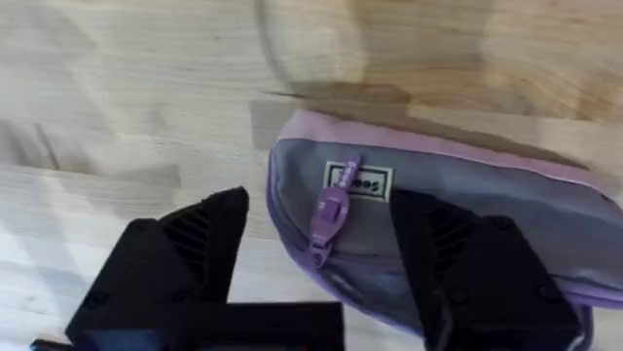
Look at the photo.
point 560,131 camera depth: 22.6 cm.
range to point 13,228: 37.1 cm.
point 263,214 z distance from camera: 30.3 cm.
